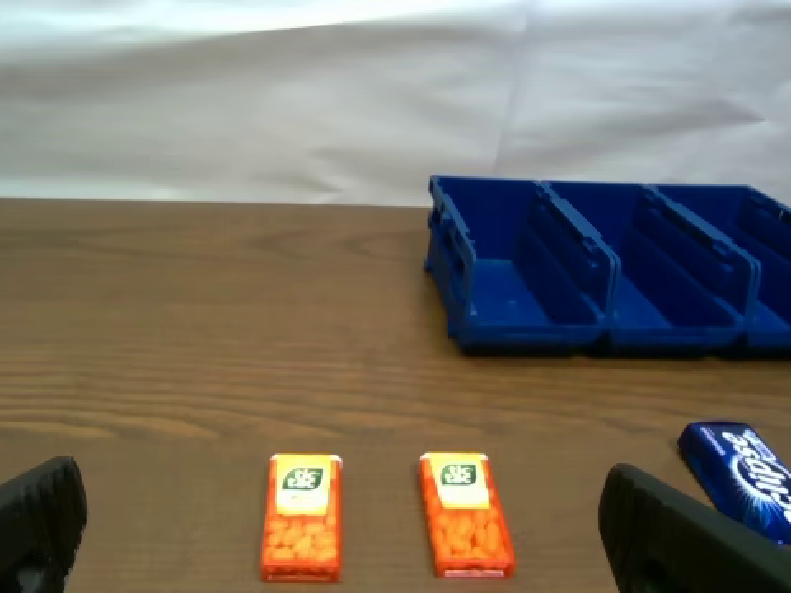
am i left of the orange box at 304,526 no
Distance between end-effector fingertips and the blue pack at 758,494? about 280 millimeters
Is the blue three-compartment tray at 597,266 at a distance of less than 200 millimeters from the tips of the gripper fingers? no
How far into the scene is the orange box at 304,526, counting from the camera? about 253 millimeters
